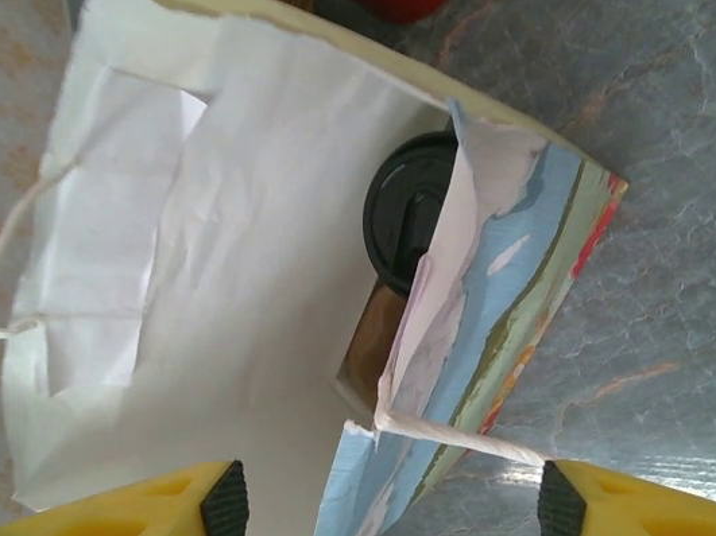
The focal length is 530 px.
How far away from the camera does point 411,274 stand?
265 millimetres

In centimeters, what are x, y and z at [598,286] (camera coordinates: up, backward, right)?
(-1.2, -33.0, 15.5)

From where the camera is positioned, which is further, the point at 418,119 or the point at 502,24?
the point at 502,24

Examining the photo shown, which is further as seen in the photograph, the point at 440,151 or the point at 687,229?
the point at 687,229

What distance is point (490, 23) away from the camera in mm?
359

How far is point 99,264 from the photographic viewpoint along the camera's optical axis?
213 millimetres

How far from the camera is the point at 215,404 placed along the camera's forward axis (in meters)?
0.285

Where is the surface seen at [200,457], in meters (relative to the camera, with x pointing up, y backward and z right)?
(-0.097, -0.272, -0.081)

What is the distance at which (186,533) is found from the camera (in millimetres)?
71

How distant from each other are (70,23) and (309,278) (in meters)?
0.525

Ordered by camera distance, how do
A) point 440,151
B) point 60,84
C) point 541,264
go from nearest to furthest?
point 541,264 → point 440,151 → point 60,84

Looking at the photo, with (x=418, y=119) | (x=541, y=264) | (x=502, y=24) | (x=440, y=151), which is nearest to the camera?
(x=541, y=264)

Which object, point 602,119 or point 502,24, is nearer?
point 602,119

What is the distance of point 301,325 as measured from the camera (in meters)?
0.326

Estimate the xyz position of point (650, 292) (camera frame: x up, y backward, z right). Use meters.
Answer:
(-0.015, -0.313, 0.181)

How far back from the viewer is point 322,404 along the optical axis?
36.0cm

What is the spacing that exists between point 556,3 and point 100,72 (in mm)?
285

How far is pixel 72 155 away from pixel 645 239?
0.992ft

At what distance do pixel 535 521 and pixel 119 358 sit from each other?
11.84 inches

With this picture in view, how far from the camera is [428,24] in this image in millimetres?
385

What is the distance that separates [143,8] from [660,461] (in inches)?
14.06

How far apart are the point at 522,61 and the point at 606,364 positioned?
8.18 inches

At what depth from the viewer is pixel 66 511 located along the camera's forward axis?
7.3 cm
